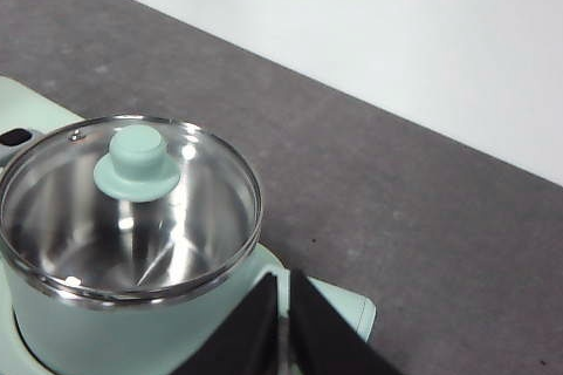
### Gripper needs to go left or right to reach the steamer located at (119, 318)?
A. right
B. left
B

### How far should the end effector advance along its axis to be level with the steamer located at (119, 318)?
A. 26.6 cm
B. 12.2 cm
B

